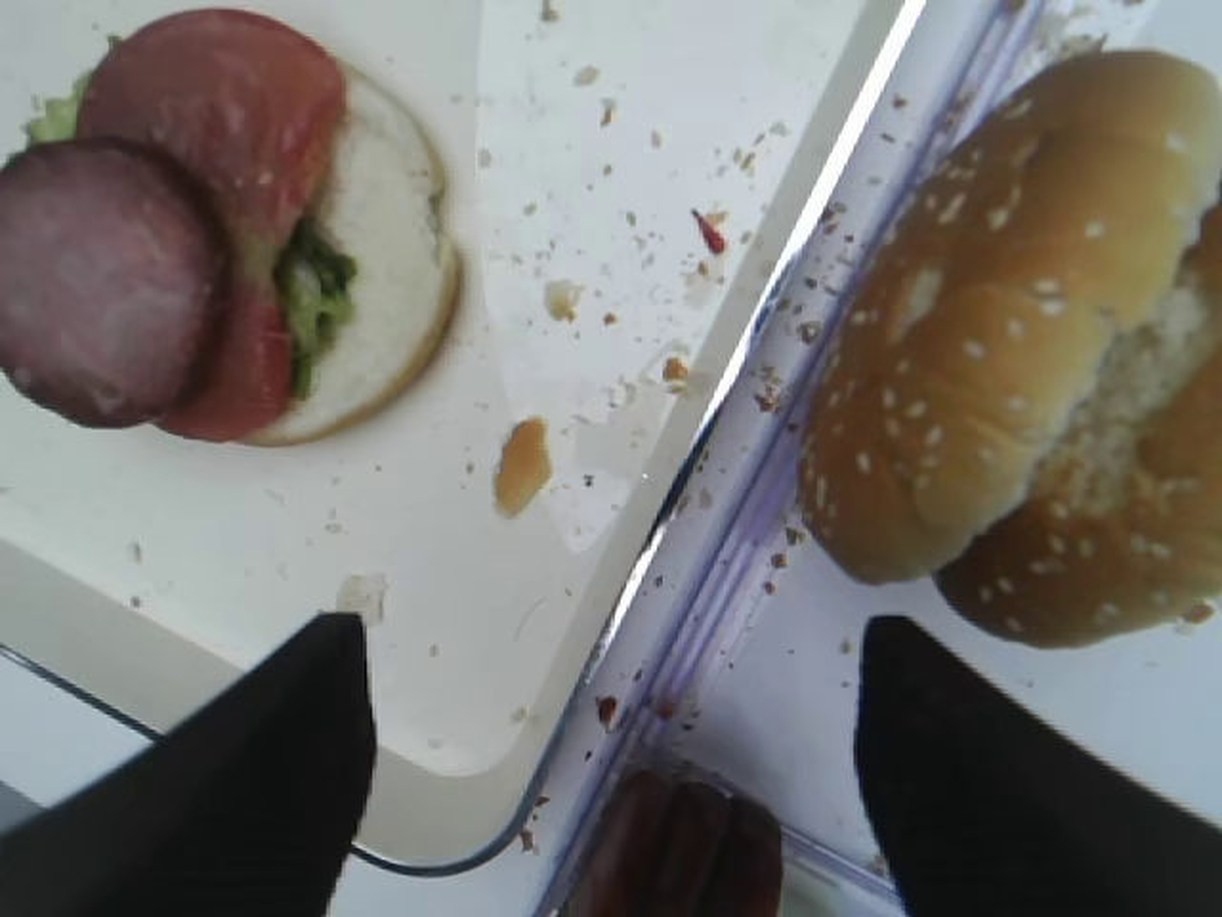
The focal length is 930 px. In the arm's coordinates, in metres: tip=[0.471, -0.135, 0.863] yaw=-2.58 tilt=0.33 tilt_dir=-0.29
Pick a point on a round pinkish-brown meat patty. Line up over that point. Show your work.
Round pinkish-brown meat patty: pixel (111, 243)
Going straight down, the gripper lands at: (703, 523)
Gap right in the picture: about -0.111 m
Gap up in the picture: about 0.059 m
Picture right, in the arm's axes = (cos(yaw), sin(yaw)) = (cos(-2.58), sin(-2.58)) = (-0.846, -0.533)
Picture up, in the arm's axes = (-sin(yaw), cos(yaw)) = (0.533, -0.846)
Move = gap right * picture right + gap up * picture up = -0.111 * (-0.846, -0.533) + 0.059 * (0.533, -0.846) = (0.125, 0.009) m
Target = tip + move = (0.471, -0.135) + (0.125, 0.009) = (0.596, -0.126) m
Distance to move = sqrt(0.125^2 + 0.009^2) = 0.125 m
Lined up to begin with (within 0.02 m)? 0.125 >= 0.02, so no
